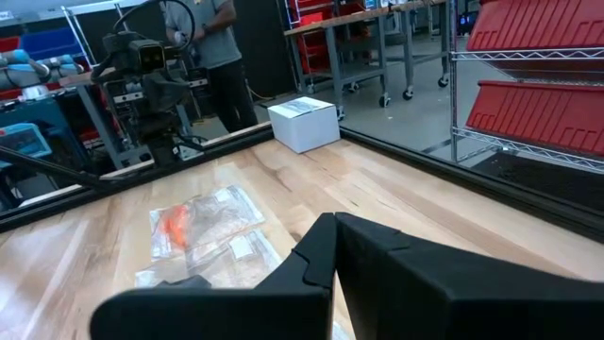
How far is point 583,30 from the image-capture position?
89.7 centimetres

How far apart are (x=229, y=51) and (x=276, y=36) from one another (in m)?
1.19

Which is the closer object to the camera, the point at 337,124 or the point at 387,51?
the point at 337,124

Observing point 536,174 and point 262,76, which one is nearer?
point 536,174

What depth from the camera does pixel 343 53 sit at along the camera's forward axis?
382.1cm

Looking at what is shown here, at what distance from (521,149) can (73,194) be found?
4.792 feet

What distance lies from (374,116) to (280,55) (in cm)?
153.0

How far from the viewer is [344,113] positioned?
347.7 centimetres

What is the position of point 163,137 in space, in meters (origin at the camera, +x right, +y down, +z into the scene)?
(-0.308, -0.076, 0.671)

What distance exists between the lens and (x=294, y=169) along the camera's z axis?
577 mm

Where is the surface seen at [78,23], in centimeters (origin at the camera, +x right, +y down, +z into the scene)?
(-222.5, -147.1, 299.7)

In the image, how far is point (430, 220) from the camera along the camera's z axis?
358mm

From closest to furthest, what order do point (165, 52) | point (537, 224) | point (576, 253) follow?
point (576, 253)
point (537, 224)
point (165, 52)

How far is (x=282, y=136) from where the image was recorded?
0.71 metres

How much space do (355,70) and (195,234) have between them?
3475 mm

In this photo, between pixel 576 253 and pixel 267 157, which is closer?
pixel 576 253

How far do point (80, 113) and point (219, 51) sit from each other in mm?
1235

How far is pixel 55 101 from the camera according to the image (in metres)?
2.07

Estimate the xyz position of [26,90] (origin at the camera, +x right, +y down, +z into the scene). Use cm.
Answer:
(-189.2, -55.8, 207.3)

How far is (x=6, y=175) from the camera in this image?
7.032ft

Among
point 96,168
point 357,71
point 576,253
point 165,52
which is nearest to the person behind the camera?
point 576,253

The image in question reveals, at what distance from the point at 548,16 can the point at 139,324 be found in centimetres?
135.9

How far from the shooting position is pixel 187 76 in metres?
0.57
